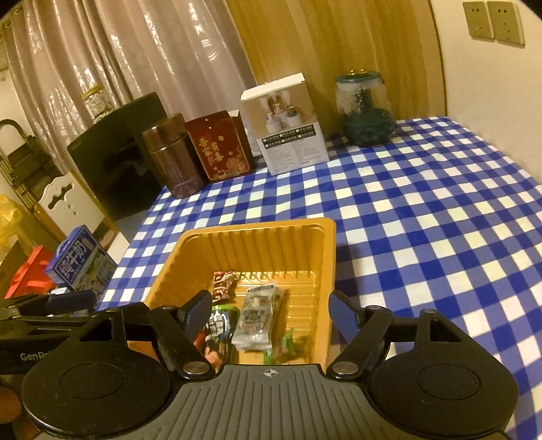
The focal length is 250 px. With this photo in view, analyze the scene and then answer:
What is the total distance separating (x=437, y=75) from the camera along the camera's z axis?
47.1cm

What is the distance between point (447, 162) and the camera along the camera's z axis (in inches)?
15.38

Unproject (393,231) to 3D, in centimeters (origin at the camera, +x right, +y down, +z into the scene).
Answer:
(17.1, -0.4, 32.3)

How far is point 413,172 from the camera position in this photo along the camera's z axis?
1.320 ft

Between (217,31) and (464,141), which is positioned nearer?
(464,141)

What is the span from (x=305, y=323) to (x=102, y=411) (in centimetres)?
25.5

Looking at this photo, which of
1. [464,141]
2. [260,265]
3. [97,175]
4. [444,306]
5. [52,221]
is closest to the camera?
[444,306]

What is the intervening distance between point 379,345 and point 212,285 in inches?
12.24

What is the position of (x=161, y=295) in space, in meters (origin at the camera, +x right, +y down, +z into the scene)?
(-0.133, 0.076, 0.284)

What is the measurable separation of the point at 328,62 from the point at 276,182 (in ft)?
1.070

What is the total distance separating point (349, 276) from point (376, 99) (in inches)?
15.30

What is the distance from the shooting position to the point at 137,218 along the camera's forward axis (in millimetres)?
892

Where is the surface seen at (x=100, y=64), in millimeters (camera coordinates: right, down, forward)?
(-1063, -1061, 1047)

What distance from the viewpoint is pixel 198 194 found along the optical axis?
59.3 cm

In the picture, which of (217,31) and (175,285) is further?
(217,31)

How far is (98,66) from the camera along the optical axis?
105.2cm

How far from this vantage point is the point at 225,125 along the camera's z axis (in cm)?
50.8

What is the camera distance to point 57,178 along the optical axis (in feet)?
3.365

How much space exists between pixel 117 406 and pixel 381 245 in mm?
328

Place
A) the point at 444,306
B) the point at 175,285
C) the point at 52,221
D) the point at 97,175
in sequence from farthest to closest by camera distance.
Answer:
the point at 52,221, the point at 97,175, the point at 175,285, the point at 444,306

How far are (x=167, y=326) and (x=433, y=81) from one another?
2.520 ft

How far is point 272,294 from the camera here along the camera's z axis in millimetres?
285

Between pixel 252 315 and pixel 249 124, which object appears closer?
pixel 252 315
